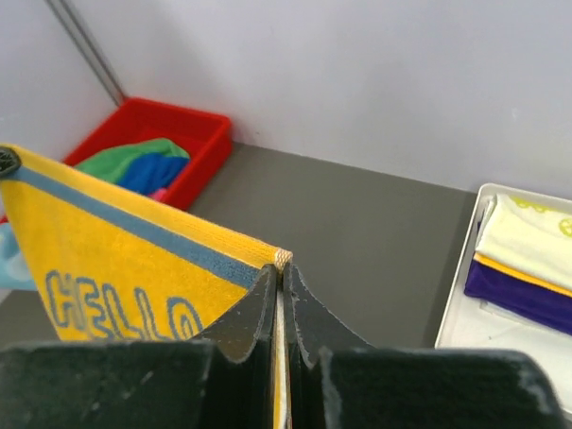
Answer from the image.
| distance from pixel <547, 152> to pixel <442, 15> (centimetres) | 24 |
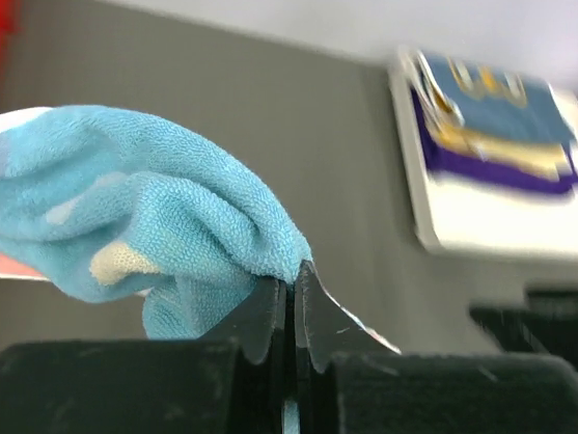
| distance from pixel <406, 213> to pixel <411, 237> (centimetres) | 3 |
